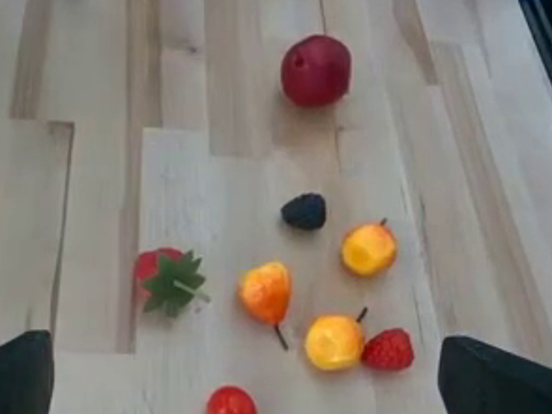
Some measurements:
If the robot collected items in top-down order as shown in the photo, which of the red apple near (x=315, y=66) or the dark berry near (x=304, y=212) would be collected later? The dark berry.
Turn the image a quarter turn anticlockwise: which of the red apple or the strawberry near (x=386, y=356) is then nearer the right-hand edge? The strawberry.
